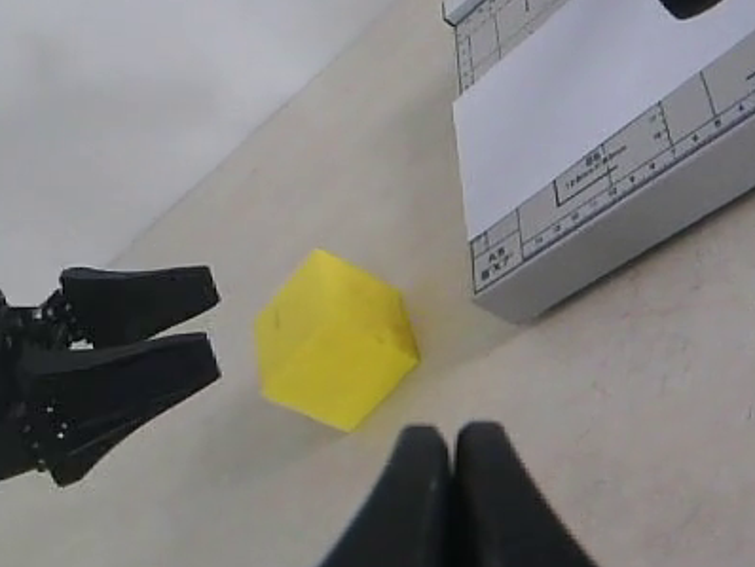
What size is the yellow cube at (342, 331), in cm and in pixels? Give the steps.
Real size ≈ 8.6 cm
Edge pixels: (281, 405), (384, 283)
Size in the image = √((384 - 281)² + (405 - 283)²) = 160 px
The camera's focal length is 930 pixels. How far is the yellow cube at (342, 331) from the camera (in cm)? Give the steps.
Depth = focal length × real size / size in the image = 930 × 8.6 / 160 = 50.0 cm
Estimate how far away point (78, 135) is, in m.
0.825
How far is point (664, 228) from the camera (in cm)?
38.8
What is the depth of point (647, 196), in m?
0.372
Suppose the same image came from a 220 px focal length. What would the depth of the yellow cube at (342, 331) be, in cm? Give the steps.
Depth = focal length × real size / size in the image = 220 × 8.6 / 160 = 11.8 cm
